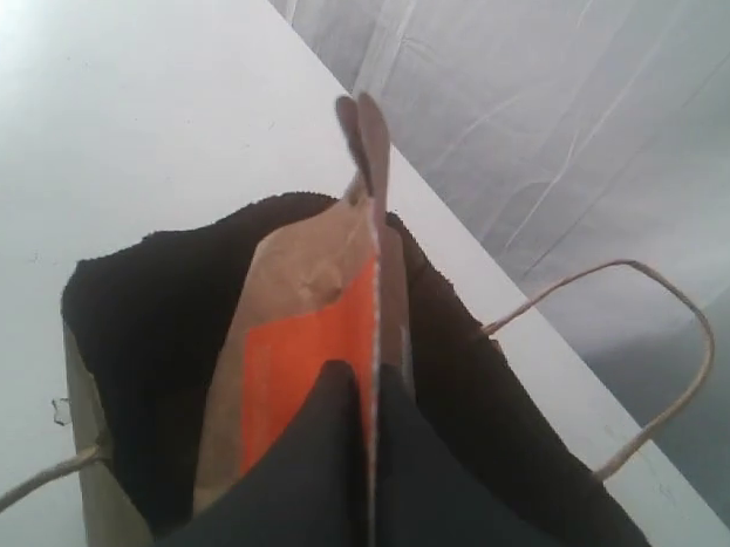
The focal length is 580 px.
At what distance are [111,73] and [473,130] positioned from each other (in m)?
0.458

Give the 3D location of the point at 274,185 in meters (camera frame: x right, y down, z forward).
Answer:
(-0.102, -0.099, 0.646)

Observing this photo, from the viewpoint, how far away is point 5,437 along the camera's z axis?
0.400 metres

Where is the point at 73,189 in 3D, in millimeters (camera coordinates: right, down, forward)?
(-277, -80, 548)

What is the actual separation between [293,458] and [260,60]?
79.4cm

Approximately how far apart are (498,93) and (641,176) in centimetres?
20.7

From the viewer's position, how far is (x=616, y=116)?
624mm

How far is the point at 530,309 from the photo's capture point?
0.666 m

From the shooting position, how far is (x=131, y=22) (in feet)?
2.447

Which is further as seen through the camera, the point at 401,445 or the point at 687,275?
the point at 687,275

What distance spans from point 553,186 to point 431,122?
0.701 ft

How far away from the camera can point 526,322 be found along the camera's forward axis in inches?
25.66

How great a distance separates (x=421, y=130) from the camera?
2.808ft

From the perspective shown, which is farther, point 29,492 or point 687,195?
point 687,195

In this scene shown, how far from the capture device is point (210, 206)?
59.3 centimetres

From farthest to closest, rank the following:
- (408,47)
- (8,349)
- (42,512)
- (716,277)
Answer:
(408,47), (716,277), (8,349), (42,512)

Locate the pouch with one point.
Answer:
[298, 346]

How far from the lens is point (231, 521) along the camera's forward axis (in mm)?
65
